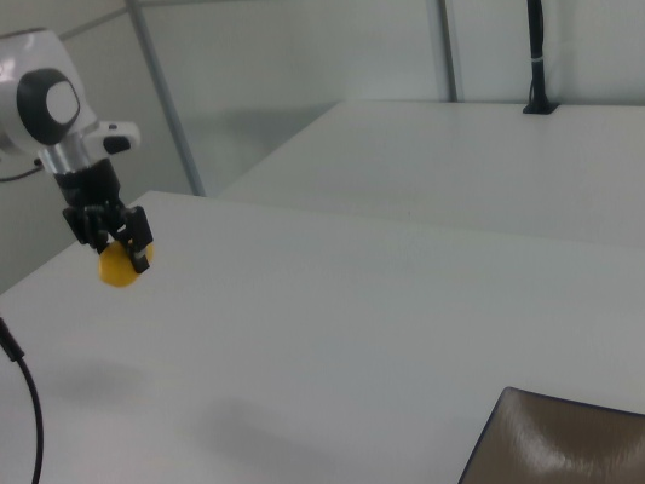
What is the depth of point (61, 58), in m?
0.922
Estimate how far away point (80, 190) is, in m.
0.987
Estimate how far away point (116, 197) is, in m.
1.020
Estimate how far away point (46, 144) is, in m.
0.871
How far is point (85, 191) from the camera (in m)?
0.989
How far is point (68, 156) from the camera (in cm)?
95.7
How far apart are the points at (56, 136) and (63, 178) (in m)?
0.123
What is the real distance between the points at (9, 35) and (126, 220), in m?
0.268
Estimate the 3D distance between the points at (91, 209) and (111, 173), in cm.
6.5
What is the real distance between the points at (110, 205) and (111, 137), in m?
0.097
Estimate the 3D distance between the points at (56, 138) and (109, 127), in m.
0.116
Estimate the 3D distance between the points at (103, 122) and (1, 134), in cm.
17.5
